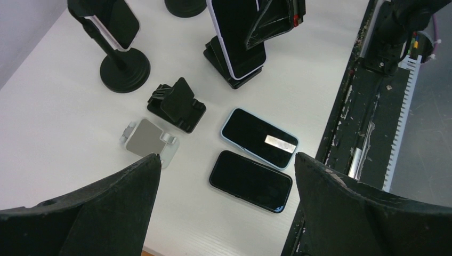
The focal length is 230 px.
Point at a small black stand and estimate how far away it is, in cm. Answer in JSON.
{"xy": [175, 105], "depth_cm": 42.1}
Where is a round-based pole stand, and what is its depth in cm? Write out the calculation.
Location: (124, 76)
Endpoints: (100, 74), (150, 67)
Apparent size = sqrt((150 - 100)^2 + (74 - 67)^2) = 50 px
True size ≈ 11.2 cm
Depth = focal length * true size / apparent size = 230 * 11.2 / 50 = 51.5 cm
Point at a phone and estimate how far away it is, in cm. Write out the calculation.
Location: (242, 177)
Endpoints: (215, 166), (288, 196)
Apparent size = sqrt((288 - 215)^2 + (196 - 166)^2) = 79 px
True size ≈ 14.9 cm
Depth = focal length * true size / apparent size = 230 * 14.9 / 79 = 43.4 cm
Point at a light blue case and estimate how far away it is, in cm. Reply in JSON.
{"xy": [250, 153], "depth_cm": 45.7}
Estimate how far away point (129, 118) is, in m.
0.494
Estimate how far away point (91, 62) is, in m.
0.539
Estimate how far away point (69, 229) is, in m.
0.064
